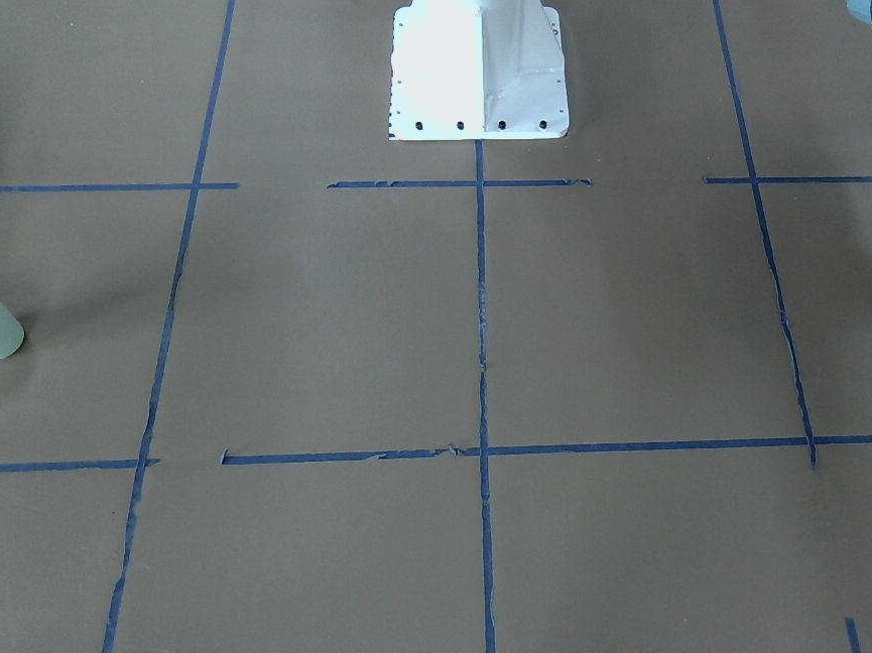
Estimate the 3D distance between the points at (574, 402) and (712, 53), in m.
0.649
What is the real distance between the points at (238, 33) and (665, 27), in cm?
67.8
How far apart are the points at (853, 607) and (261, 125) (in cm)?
100.6
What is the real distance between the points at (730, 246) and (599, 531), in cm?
44.3
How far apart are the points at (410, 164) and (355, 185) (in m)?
0.085
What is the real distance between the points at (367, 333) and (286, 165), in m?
0.300
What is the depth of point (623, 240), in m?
0.971
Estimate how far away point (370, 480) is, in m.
0.816
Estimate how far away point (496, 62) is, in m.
0.986
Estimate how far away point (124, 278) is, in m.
0.915
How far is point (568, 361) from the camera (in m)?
0.893
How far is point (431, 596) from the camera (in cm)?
76.6
